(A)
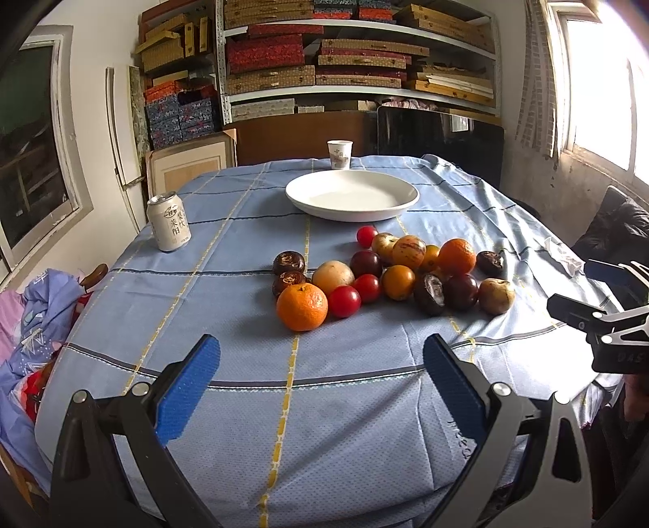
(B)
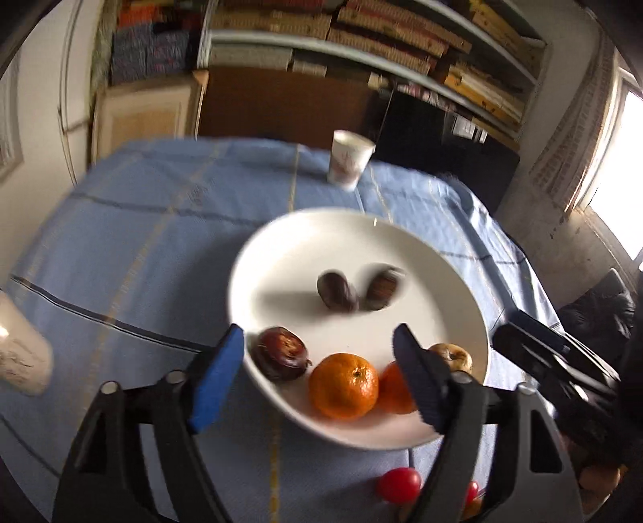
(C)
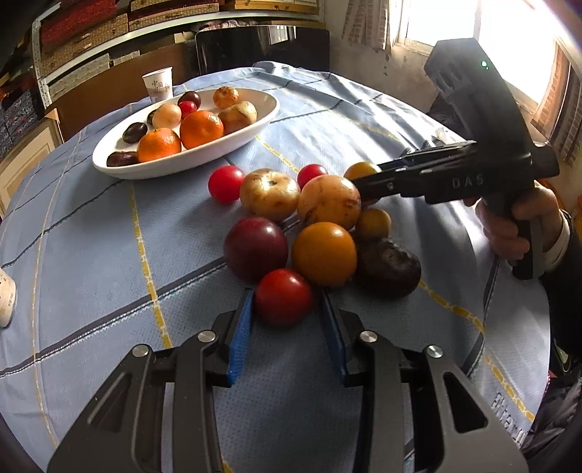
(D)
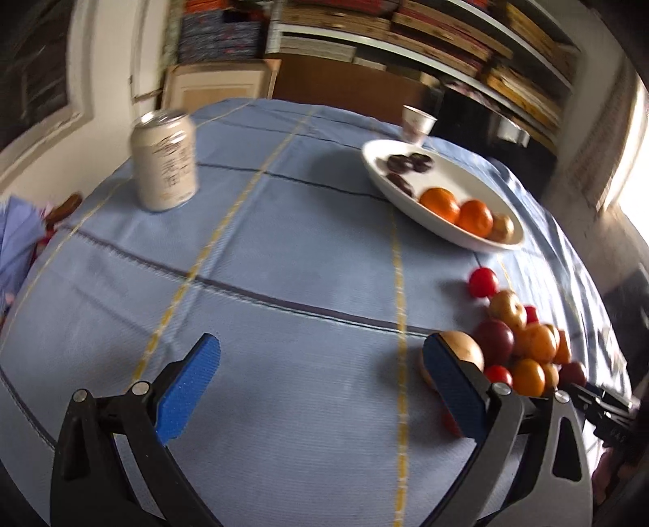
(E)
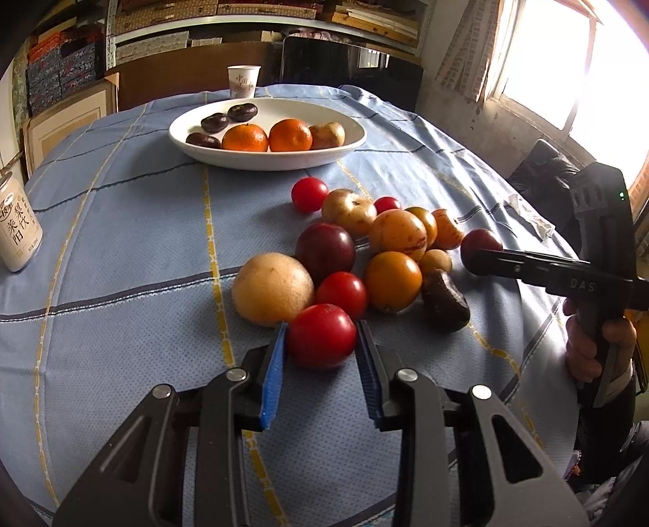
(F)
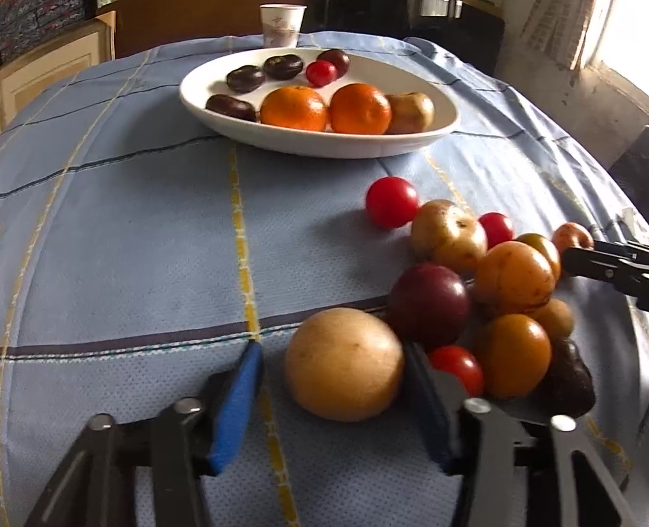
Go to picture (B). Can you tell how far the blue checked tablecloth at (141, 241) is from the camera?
22.7 cm

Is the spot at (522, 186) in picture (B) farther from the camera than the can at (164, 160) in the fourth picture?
Yes

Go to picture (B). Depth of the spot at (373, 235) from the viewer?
29.8 cm

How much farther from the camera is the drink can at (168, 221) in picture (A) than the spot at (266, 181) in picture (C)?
18.4 cm

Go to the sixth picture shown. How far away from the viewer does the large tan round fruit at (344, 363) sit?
10.0 cm

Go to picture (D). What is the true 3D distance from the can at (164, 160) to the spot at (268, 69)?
121.5 cm

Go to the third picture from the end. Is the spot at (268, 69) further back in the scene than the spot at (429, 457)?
Yes

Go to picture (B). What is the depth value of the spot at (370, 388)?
13.9 cm

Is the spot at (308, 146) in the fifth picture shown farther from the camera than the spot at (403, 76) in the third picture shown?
No

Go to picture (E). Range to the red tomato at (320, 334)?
10.6 cm

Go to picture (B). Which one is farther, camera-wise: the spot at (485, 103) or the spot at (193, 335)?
The spot at (485, 103)

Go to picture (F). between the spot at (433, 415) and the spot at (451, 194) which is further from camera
The spot at (451, 194)

